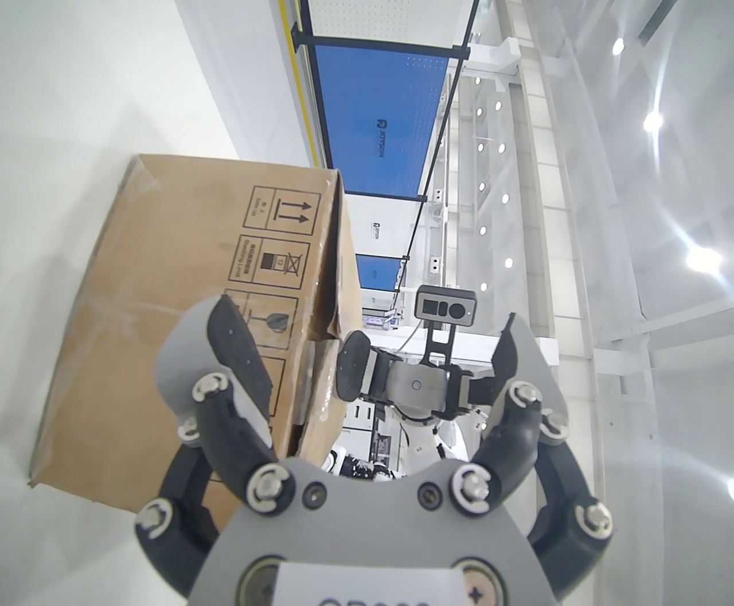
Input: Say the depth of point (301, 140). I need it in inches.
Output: It's 85.5 inches away.
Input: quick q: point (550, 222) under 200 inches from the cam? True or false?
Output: False.
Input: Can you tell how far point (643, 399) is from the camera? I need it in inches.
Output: Somewhere near 169.6 inches.
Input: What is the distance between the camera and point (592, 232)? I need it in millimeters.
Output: 5778 millimeters or so.
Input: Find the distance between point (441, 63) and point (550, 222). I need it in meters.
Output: Around 5.653 meters.
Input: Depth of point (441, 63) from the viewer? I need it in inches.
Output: About 71.6 inches.
